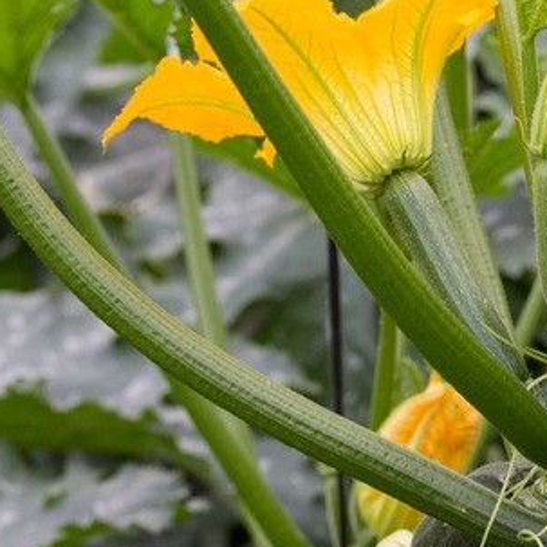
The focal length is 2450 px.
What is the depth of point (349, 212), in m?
0.86
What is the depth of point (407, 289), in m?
0.86
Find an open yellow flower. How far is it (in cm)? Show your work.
Position in the image: (338, 64)
Edge pixels: (103, 136), (490, 17)
Span in the image = sqrt((490 - 103)**2 + (136 - 17)**2) = 405 px
Actual span ~ 15.5 cm
Depth = focal length * actual span / span in the image = 2450 * 15.5 / 405 = 93.8 cm
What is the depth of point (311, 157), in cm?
84.8
